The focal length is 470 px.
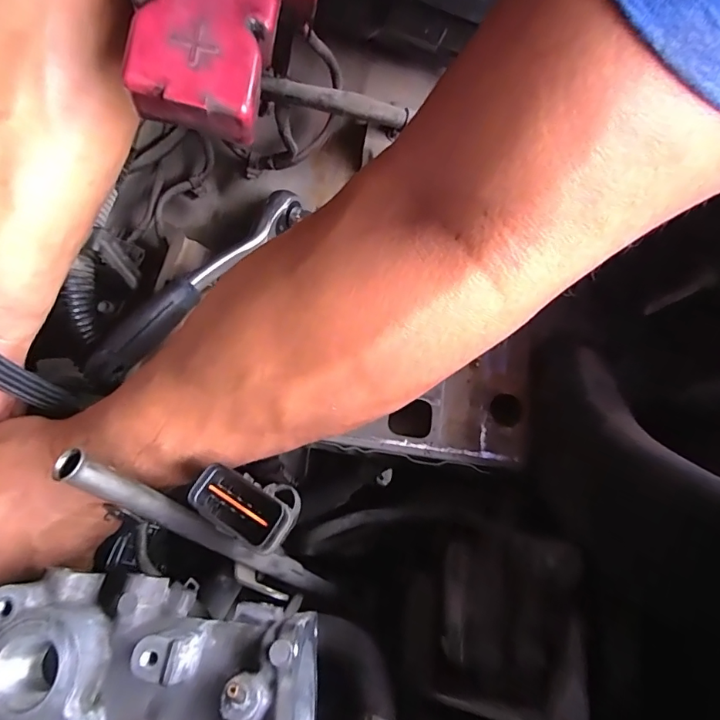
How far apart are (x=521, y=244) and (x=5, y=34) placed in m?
0.246

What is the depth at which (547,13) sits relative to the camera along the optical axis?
0.384ft

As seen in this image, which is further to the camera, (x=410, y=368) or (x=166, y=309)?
(x=166, y=309)

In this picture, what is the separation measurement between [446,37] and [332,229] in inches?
7.36

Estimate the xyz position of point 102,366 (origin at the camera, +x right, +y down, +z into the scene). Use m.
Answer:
(-0.160, 0.004, 0.289)

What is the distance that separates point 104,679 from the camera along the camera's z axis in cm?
20.0

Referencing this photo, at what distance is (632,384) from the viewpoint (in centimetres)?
31.2

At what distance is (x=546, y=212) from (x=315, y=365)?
0.312ft

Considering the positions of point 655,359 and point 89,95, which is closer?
point 89,95

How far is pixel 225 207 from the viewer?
39.1cm

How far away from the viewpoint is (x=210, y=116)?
0.181 meters

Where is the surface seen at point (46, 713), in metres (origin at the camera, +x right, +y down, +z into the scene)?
(-0.121, 0.137, 0.180)

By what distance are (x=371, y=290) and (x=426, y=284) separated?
2.0 centimetres

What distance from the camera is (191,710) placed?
0.193 m

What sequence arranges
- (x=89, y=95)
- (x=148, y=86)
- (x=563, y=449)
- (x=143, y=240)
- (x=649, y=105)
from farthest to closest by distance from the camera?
1. (x=143, y=240)
2. (x=563, y=449)
3. (x=89, y=95)
4. (x=148, y=86)
5. (x=649, y=105)

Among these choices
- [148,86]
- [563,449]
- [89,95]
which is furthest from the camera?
[563,449]

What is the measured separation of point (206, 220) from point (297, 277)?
0.827ft

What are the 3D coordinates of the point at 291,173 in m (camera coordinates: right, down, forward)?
(-0.055, -0.150, 0.374)

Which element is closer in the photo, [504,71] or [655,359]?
[504,71]

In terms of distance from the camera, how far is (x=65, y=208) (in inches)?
9.89

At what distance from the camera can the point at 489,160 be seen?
13.9cm

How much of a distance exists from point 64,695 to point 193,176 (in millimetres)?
359

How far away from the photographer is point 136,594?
0.711 ft
